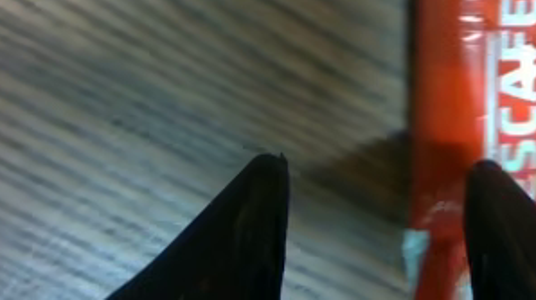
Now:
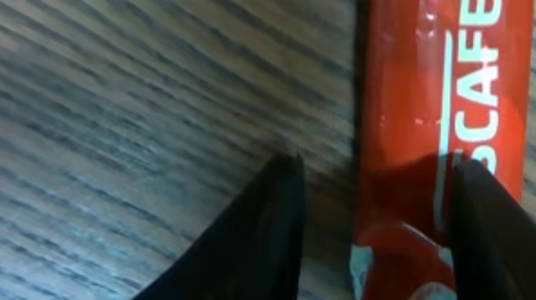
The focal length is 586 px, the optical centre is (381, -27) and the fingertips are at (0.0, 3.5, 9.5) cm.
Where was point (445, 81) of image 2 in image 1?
[488, 79]
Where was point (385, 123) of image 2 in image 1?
[434, 117]
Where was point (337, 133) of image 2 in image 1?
[390, 128]
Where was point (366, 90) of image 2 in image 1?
[416, 87]
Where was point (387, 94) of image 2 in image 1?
[435, 91]
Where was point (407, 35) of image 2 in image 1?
[452, 36]
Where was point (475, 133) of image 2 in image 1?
[519, 127]
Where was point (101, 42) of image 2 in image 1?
[175, 47]
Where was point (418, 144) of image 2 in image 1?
[464, 137]
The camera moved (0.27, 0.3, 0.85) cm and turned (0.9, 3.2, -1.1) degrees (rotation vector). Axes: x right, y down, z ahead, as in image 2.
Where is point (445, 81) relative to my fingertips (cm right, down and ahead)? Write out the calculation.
In image 1: (488, 79)
Lens distortion: small
With the camera's turn undone = (488, 79) rotated by (-0.9, -3.2, 1.1) degrees = (453, 89)
Parallax in x = 453 - 445 = 8 px, too small to triangulate
Estimated depth ≈ 9.2 cm
Right of the camera = (x - centre x) × depth / focal length = (445 - 381) × 9.2 / 586 = 1.0 cm
Down from the camera = (y - centre y) × depth / focal length = (81 - (-27)) × 9.2 / 586 = 1.7 cm
From the fingertips = (right, down, depth) - fingertips = (1.0, 1.7, 9.2) - (0.0, 3.5, 9.5) = (1.0, -1.8, -0.3) cm
Would closing now pinch that exact spot? maybe
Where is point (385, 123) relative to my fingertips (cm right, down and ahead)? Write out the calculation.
In image 1: (434, 117)
Lens distortion: small, but the shift is too small to rely on once the turn is undone
Estimated depth ≈ 9.3 cm
Right of the camera = (x - centre x) × depth / focal length = (385 - 381) × 9.3 / 586 = 0.1 cm
Down from the camera = (y - centre y) × depth / focal length = (123 - (-27)) × 9.3 / 586 = 2.4 cm
From the fingertips = (right, down, depth) - fingertips = (0.1, 2.4, 9.3) - (0.0, 3.5, 9.5) = (0.1, -1.1, -0.2) cm
Would closing now pinch that exact spot? maybe
